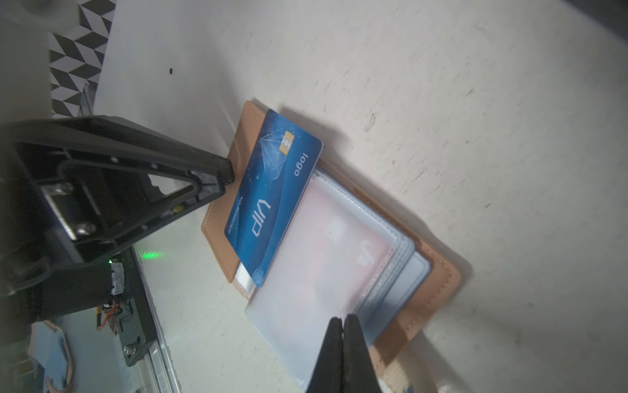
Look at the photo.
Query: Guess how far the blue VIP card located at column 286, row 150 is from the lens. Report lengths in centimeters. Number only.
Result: 11.2
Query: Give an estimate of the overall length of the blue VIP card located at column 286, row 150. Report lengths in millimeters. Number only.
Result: 82
